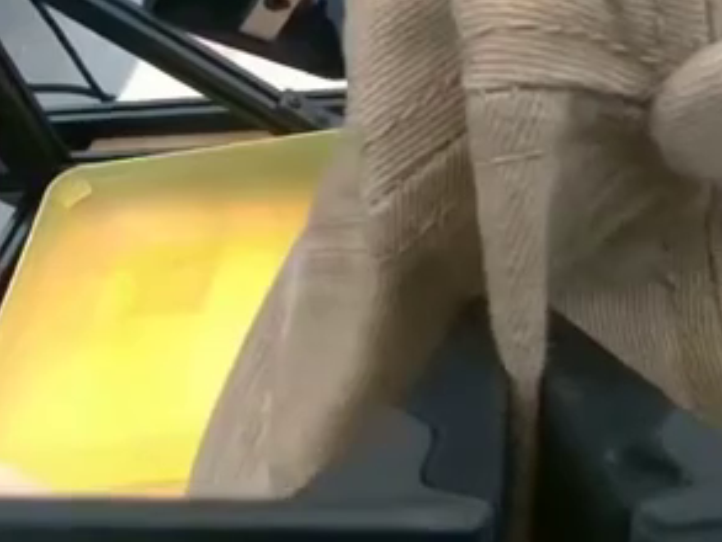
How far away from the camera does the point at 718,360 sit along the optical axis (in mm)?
107

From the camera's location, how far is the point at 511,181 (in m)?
0.090

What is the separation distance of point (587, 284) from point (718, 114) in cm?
2.9

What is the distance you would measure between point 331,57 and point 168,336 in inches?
11.55

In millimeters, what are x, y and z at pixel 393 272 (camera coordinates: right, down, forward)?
(4, 0, 98)

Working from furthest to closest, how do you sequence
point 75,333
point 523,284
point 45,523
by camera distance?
point 75,333 → point 523,284 → point 45,523

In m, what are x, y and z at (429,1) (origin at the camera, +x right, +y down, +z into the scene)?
(0.009, -0.033, 0.097)

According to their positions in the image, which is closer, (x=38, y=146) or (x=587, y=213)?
(x=587, y=213)

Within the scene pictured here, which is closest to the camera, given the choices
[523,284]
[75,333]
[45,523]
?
[45,523]

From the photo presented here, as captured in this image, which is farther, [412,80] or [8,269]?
[8,269]

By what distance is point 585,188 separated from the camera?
10.3cm

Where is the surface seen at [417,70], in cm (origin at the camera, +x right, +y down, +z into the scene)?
(0.7, -2.5, 9.6)

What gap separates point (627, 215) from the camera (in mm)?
107

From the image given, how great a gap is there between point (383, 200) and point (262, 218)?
43.6cm

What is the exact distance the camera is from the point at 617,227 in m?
0.108

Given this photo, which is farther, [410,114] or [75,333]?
[75,333]

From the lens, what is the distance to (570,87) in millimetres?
93

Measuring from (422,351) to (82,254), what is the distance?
46.5cm

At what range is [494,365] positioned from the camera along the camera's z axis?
0.278 ft

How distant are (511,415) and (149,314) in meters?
0.438

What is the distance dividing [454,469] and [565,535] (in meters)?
0.021

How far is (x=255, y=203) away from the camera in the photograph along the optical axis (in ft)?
1.746

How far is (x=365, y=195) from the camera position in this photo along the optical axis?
0.324 ft
